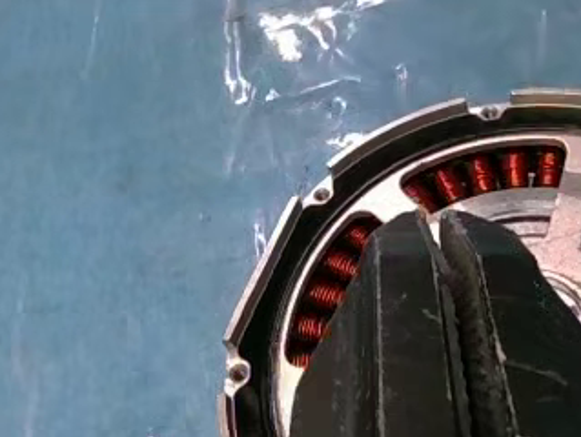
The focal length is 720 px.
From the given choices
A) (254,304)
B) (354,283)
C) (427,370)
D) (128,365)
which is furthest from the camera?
(128,365)

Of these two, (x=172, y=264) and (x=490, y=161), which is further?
(x=172, y=264)

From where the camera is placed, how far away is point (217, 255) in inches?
6.45

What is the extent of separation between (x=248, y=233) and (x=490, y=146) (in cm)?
6.3

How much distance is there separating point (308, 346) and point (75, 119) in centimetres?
11.7

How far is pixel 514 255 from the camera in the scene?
0.275 ft

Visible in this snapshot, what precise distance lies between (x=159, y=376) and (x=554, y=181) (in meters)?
0.087

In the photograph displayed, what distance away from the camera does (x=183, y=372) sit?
150mm

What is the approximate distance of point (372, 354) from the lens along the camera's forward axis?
67 mm

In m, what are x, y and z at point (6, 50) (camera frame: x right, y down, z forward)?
(-0.089, -0.053, 0.231)

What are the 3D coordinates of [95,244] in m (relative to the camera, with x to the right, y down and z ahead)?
(-0.045, 0.006, 0.175)

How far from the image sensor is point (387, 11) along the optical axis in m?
0.198

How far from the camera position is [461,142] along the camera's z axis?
0.125 metres

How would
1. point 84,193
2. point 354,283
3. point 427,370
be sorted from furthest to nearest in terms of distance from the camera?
point 84,193 → point 354,283 → point 427,370

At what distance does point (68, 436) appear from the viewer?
14.8 centimetres

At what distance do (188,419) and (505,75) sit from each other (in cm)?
10.8

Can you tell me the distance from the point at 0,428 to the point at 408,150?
0.100m

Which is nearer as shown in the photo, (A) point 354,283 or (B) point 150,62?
(A) point 354,283

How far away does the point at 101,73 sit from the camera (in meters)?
0.212

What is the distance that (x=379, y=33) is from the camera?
0.635ft

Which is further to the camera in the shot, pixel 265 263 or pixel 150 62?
pixel 150 62

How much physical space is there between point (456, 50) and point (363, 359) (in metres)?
0.133

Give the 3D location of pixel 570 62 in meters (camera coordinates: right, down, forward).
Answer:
(0.069, -0.038, 0.169)
